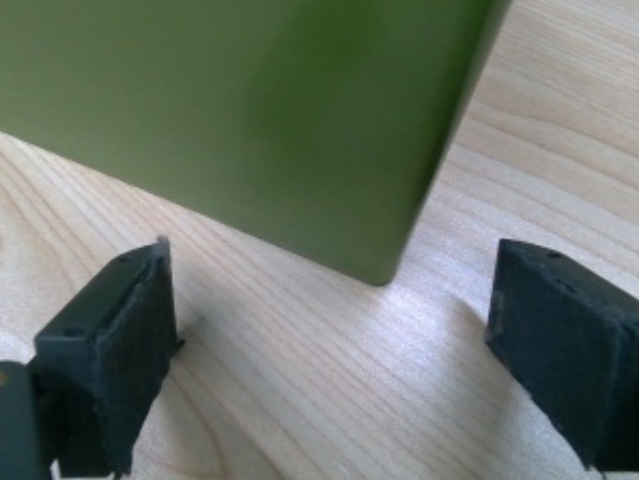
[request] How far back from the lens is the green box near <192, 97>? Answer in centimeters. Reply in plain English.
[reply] The distance from the camera to the green box near <192, 97> is 6.9 cm.
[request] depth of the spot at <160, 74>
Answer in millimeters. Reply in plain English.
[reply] In this image, the depth of the spot at <160, 74> is roughly 76 mm.
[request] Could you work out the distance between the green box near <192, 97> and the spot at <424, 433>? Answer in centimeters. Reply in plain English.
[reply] The distance from the green box near <192, 97> to the spot at <424, 433> is 7.8 cm.
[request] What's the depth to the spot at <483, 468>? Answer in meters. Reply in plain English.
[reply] The spot at <483, 468> lies at roughly 0.095 m from the camera.
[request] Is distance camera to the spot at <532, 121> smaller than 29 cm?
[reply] Yes.
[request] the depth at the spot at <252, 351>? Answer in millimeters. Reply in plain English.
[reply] The distance from the camera to the spot at <252, 351> is 103 mm.
